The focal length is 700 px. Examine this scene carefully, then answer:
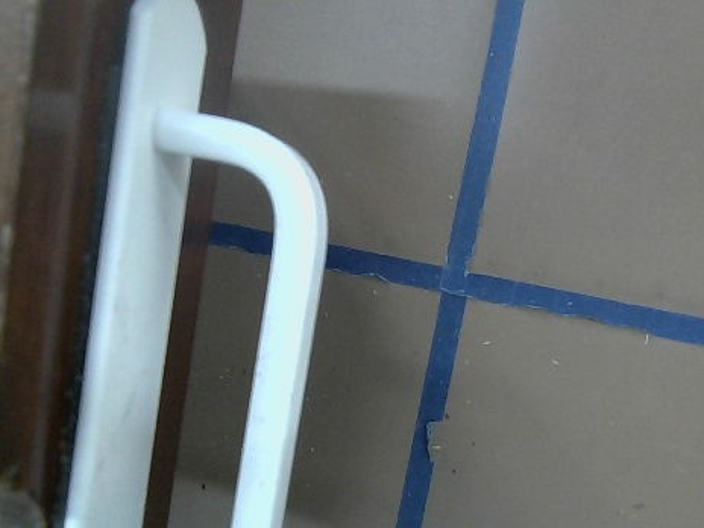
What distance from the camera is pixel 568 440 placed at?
0.256 m

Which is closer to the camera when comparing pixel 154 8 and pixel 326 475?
pixel 154 8

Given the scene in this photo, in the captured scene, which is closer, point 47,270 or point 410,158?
point 47,270

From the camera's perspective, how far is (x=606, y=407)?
0.253 meters

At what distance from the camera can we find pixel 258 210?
0.925 feet

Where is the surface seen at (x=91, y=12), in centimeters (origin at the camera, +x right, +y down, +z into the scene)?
(-4.1, -4.0, 11.6)

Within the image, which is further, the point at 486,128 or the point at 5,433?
the point at 486,128

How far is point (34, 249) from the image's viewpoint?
0.112 m

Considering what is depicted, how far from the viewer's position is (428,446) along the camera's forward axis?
0.268 metres

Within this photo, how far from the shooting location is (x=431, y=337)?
0.876ft

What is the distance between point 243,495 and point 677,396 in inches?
7.27

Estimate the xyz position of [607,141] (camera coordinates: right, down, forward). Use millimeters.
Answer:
(92, -44, 252)

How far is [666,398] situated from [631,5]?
0.140m

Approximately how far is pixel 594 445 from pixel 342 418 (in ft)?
0.314

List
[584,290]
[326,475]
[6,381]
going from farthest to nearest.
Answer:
[326,475] → [584,290] → [6,381]

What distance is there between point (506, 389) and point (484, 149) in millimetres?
90

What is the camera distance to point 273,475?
0.121m

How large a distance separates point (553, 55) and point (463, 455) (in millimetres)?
152

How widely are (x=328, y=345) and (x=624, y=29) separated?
0.158 meters

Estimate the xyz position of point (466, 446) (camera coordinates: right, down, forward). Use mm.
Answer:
(44, 70, 264)

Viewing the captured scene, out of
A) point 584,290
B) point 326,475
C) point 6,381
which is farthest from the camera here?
point 326,475

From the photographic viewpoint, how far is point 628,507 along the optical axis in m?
0.251

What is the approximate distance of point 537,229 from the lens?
25.8cm
